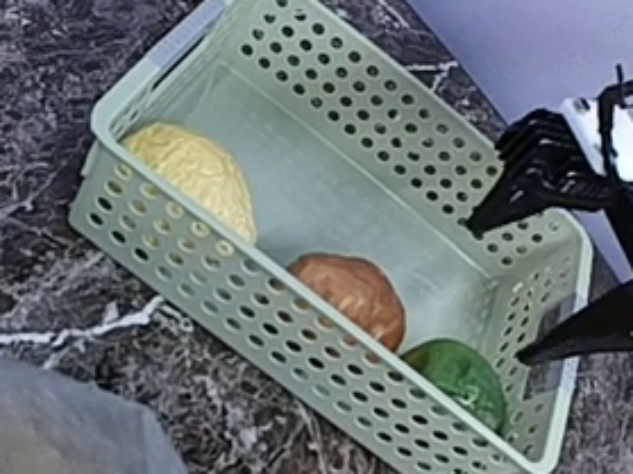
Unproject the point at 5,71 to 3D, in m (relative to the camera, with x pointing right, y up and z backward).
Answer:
(-0.182, 0.101, -0.430)

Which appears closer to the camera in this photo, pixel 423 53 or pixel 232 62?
pixel 232 62

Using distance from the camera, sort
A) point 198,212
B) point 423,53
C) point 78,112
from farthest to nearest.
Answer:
point 423,53 → point 78,112 → point 198,212

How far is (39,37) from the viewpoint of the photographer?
45.9cm

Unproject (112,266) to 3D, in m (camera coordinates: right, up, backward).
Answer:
(-0.108, -0.015, -0.404)

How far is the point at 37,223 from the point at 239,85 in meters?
0.193

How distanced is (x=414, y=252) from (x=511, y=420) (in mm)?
145

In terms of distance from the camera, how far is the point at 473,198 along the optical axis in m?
0.537

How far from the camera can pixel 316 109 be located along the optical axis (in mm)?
534

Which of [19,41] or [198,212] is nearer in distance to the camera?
[198,212]

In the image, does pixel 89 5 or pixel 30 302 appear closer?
pixel 30 302

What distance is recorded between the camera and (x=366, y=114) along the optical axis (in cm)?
52.6

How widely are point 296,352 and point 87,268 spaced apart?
117 millimetres

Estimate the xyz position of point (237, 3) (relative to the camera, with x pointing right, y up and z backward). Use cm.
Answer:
(-4.5, 14.1, -45.4)

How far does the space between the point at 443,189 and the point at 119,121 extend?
0.251m

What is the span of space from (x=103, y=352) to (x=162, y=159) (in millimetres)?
101

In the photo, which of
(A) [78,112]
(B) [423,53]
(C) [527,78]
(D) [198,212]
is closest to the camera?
(D) [198,212]

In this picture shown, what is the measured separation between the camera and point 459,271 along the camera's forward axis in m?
0.554

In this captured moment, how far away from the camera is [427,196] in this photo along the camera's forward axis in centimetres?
54.7

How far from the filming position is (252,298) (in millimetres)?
377

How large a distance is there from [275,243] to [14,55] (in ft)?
0.648

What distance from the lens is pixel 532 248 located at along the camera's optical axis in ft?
1.775

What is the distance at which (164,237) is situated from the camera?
1.216 feet
